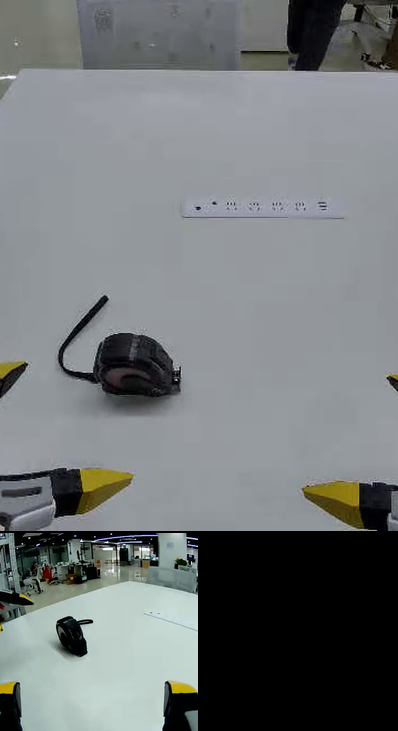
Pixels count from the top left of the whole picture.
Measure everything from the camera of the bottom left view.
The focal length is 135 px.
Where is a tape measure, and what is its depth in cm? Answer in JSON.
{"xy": [72, 635], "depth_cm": 32.6}
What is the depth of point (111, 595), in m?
0.779
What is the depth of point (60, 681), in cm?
26.4
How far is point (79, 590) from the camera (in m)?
3.721
